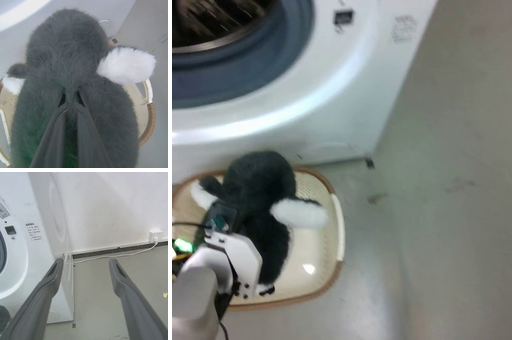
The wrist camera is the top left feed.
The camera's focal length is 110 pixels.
Prompt: Q: distance between pixel [11, 53] and the basket @ [147, 93]? Roughly is fine. Write numbers in words.
Response: two hundred ninety-eight millimetres

Prompt: Q: distance between pixel [122, 38] and pixel [124, 39]? Roughly is fine. Write numbers in words.
Response: thirteen millimetres

Prompt: Q: distance between pixel [154, 87] and pixel [143, 48]? Roughly is fine. Write numbers in words.
Response: one hundred fifty millimetres

Prompt: Q: distance between pixel [147, 94] and pixel [166, 149]? Roughly is fine. Write numbers in words.
Response: two hundred forty-three millimetres

Prompt: Does pixel [154, 87] lie beyond 500 millimetres of the camera? Answer yes or no.
Response: no

Prompt: Say the depth of the basket @ [147, 93]. Roughly is fine. Write numbers in words.
Response: two hundred forty-six millimetres

Prompt: Need depth of pixel [147, 94] from the camera. Roughly is fine. Write numbers in words.
Response: two hundred forty-six millimetres

Prompt: Which sits in front relative to the camera, pixel [143, 48] or pixel [11, 53]?
Response: pixel [11, 53]

